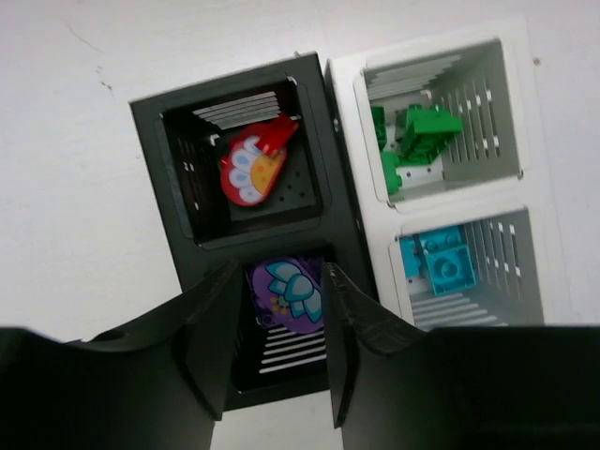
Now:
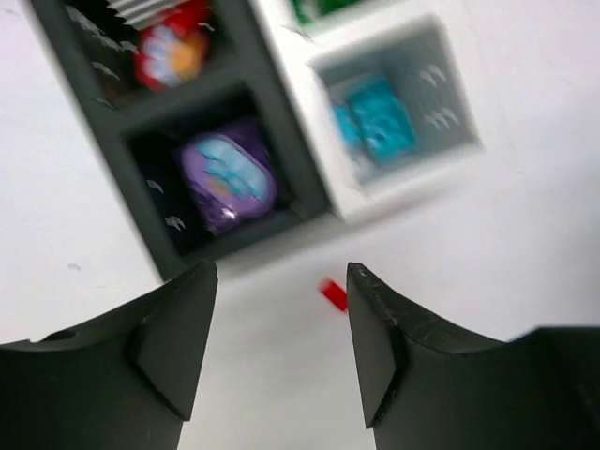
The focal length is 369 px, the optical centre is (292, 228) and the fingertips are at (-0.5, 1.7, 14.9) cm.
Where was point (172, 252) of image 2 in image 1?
[229, 377]
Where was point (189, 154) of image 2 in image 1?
[258, 272]
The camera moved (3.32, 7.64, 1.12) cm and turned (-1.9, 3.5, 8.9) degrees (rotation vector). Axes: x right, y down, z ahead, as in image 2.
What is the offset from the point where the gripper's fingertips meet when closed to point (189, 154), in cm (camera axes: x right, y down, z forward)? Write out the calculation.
Same point in image 1: (258, 272)
Lens distortion: small
With the camera's turn undone = (258, 272) rotated by (1.9, -3.5, -8.9) degrees = (242, 266)
Disparity in y = 266 - 154 = 112 px
Pixels from centre = 266 - 228 = 38 px
Depth = (focal length * move down - pixels from centre * move ahead) / disparity = (369 * 7.64 - 38 * 1.12) / 112 = (2819.16 - 42.56) / 112 = 2776.6 / 112 = 24.8 cm
Right of the camera = (x - centre x) * depth / focal length = (189 - 292) * 24.8 / 369 = -6.9 cm
Down from the camera = (y - centre y) * depth / focal length = (154 - 228) * 24.8 / 369 = -5.0 cm
From the fingertips = (right, down, depth) - fingertips = (-6.9, -5.0, 24.8) - (-0.5, 1.7, 14.9) = (-6.4, -6.7, 9.9) cm
Between the fingers? no
